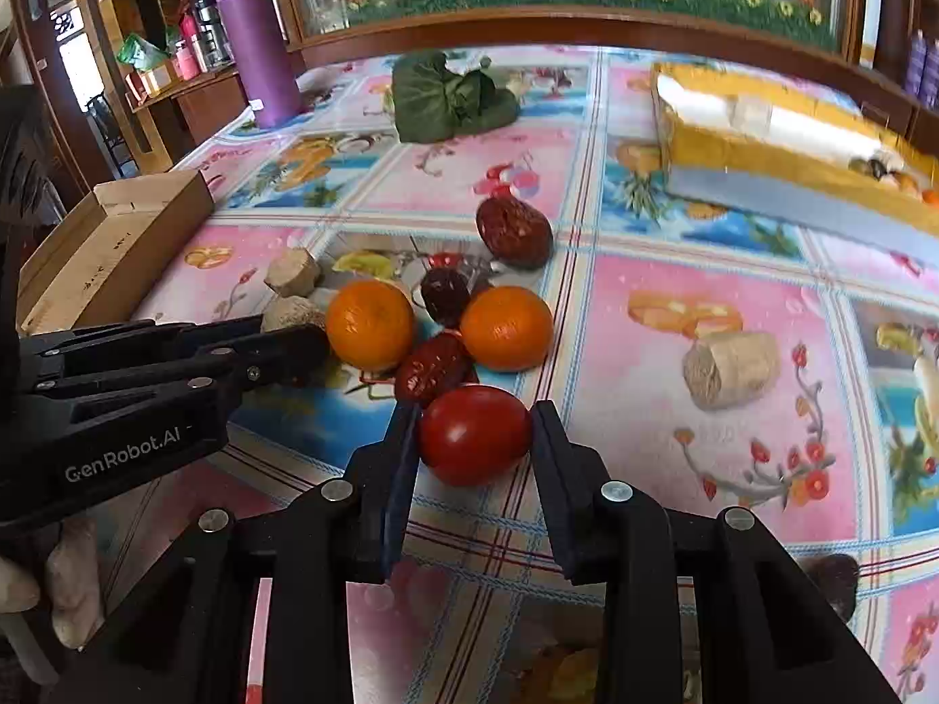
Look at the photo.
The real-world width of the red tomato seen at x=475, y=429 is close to 3cm.
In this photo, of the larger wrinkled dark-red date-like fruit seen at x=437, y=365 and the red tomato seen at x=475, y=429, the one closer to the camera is the red tomato.
